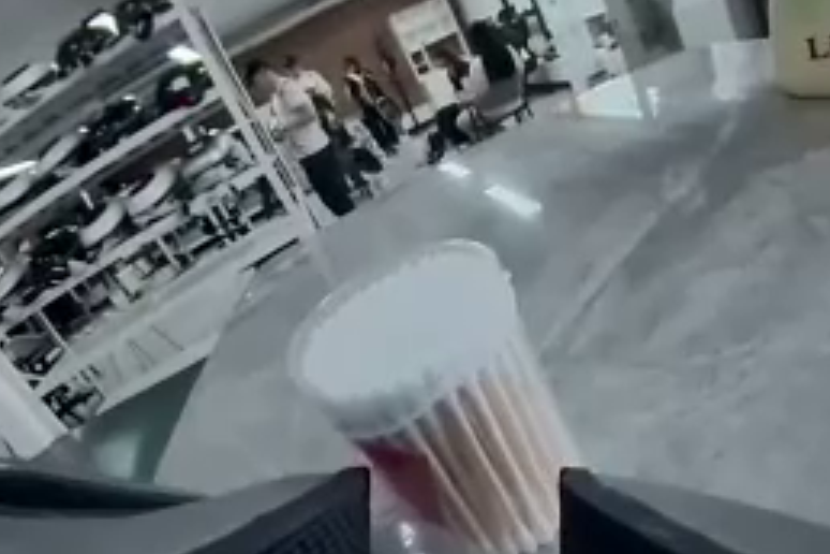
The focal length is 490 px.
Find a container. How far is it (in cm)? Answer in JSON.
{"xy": [435, 404], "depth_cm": 9.5}
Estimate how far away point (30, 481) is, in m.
0.11
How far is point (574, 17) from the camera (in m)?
4.78
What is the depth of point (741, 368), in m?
0.14
